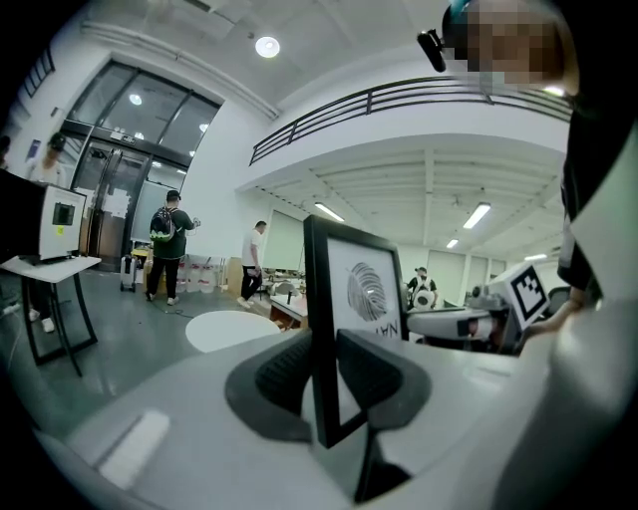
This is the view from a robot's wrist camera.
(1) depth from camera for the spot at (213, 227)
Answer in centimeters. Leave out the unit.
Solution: 299.9
